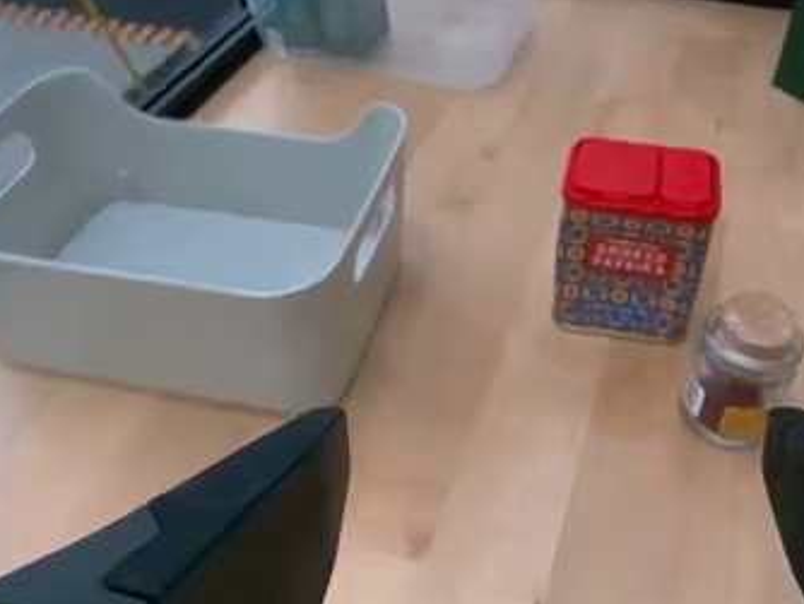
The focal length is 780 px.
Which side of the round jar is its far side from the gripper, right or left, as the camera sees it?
right
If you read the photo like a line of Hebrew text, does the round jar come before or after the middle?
before
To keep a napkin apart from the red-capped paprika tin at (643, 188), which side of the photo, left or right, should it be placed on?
left
